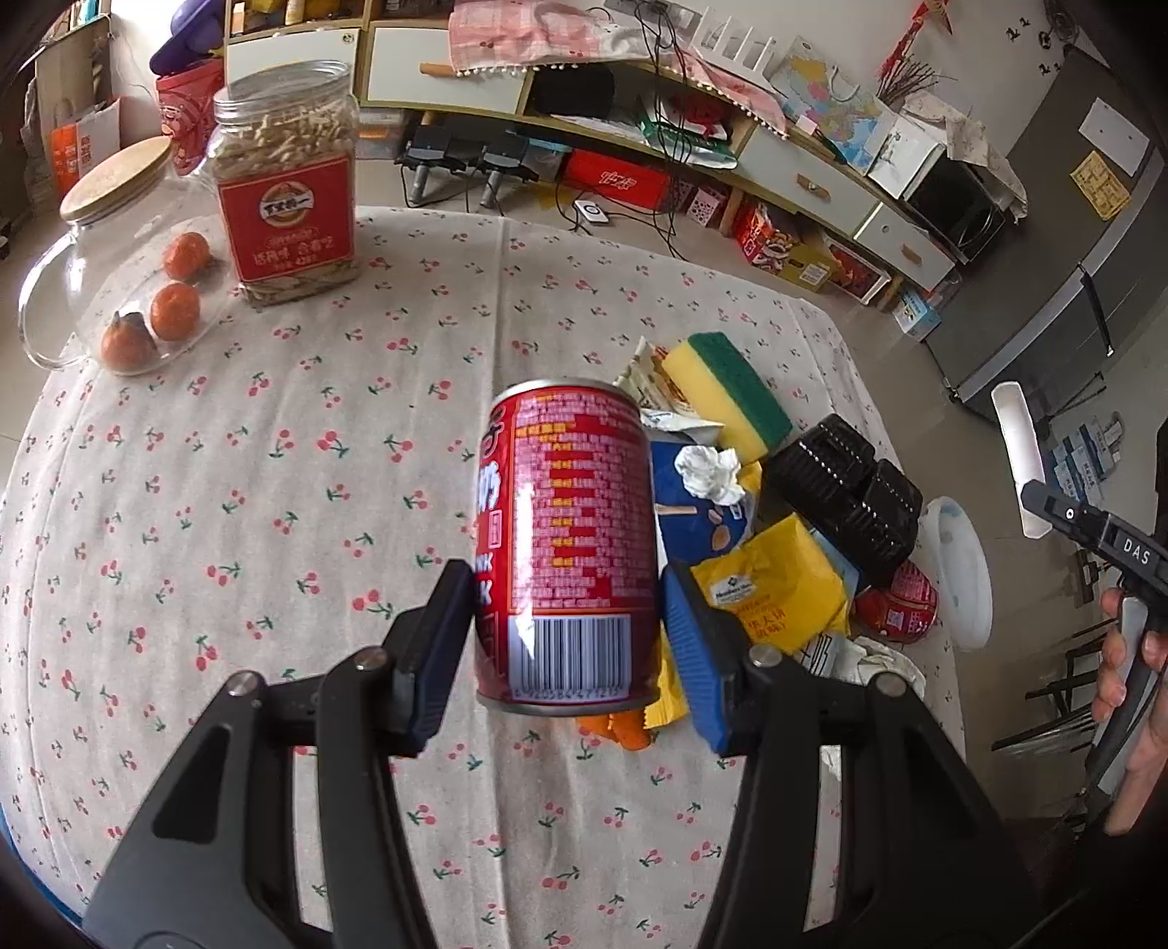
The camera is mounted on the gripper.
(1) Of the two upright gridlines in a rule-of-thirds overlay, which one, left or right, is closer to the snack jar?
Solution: left
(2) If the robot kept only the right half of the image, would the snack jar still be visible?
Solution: no
